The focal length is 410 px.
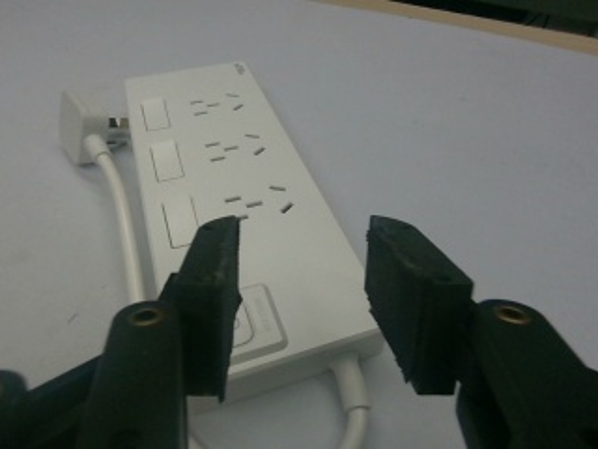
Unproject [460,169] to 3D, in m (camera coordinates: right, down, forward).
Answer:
(0.101, -0.035, 0.263)

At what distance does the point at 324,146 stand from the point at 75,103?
15.3cm

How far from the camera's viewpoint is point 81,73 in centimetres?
31.0

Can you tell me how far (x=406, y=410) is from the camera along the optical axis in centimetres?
16.5

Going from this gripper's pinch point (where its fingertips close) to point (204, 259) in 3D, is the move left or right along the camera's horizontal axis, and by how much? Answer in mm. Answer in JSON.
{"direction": "left", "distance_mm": 19}

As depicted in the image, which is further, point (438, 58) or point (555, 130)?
point (438, 58)

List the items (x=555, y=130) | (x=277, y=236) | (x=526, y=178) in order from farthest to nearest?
(x=555, y=130), (x=526, y=178), (x=277, y=236)

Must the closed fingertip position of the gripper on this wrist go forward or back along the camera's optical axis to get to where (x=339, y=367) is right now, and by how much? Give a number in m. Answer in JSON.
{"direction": "forward", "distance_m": 0.049}

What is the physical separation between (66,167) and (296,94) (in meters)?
0.169

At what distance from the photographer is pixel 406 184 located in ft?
0.821

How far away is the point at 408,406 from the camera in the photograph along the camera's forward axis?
0.543 feet

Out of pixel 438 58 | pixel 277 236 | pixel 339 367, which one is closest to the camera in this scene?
pixel 339 367

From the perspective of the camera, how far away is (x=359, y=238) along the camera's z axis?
22.0 cm

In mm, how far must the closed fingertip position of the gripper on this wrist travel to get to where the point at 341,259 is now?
70

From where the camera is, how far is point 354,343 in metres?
0.159

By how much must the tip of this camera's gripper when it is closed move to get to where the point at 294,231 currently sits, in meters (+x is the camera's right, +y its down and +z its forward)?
(-0.002, -0.003, 0.075)

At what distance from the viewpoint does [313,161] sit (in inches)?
10.16

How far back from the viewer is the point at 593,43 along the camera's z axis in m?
0.406

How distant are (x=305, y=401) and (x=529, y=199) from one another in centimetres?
18.0

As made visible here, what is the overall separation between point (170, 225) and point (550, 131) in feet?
0.879

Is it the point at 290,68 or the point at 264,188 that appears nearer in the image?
the point at 264,188

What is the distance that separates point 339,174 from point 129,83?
15.0cm

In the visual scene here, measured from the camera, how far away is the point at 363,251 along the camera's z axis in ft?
0.704

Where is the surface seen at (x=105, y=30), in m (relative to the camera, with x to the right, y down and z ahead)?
(-0.178, -0.179, 0.359)

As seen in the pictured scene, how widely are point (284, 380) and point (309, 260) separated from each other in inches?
1.97

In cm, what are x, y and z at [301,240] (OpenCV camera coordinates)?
(0.1, 0.7, 18.4)

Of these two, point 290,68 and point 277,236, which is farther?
point 290,68
